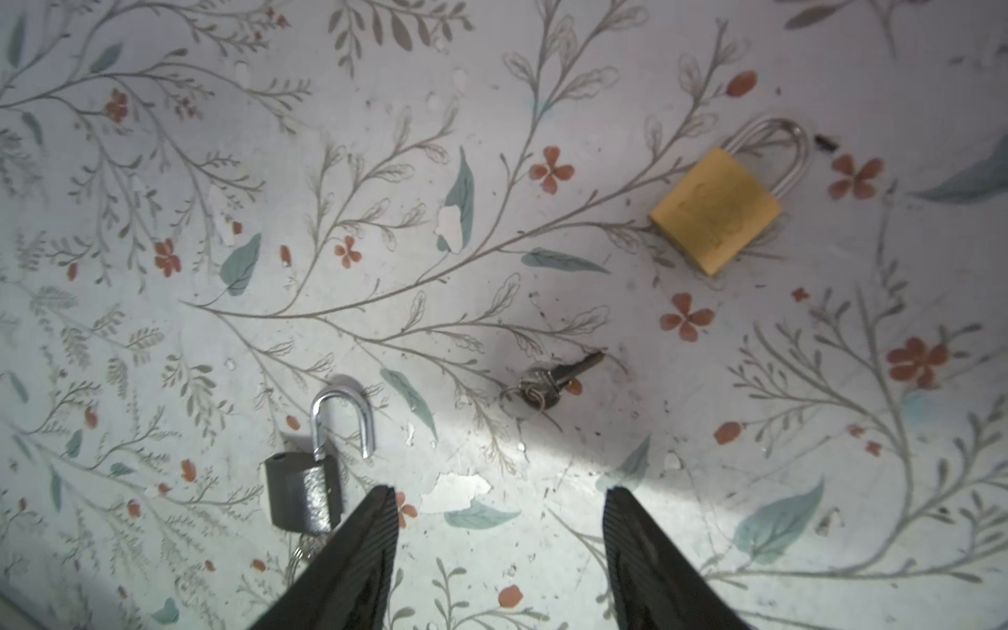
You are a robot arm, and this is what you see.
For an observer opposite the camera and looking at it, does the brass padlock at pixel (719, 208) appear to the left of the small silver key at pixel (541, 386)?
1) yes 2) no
1) yes
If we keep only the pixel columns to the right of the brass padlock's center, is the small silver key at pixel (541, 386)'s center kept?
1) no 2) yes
1) no
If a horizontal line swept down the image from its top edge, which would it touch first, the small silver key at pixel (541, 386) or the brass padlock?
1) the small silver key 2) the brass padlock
2) the brass padlock
